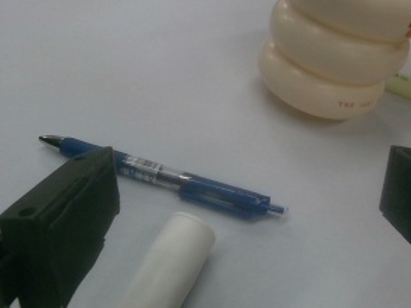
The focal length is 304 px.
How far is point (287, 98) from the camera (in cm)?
22.4
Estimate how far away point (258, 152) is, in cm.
20.8
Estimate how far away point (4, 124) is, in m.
0.193
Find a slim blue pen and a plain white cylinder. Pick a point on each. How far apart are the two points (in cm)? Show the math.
Slim blue pen: at (165, 177), depth ≈ 17.1 cm
Plain white cylinder: at (173, 262), depth ≈ 12.3 cm
Offset across the image ≈ 3.1 cm
Depth offset = 17.1 - 12.3 = 4.8 cm
Total distance = √(offset across the image² + depth offset²) = √(3.1² + 4.8²) = 5.7 cm
